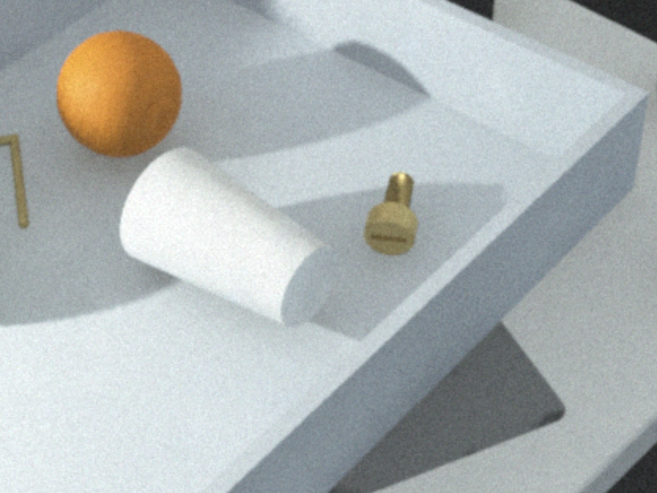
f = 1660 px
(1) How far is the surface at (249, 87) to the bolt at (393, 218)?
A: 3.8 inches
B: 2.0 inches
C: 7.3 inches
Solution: C
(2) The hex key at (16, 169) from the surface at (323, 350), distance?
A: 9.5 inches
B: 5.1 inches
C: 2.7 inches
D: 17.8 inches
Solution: A
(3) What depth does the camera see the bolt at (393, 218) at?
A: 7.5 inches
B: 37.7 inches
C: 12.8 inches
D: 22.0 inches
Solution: B
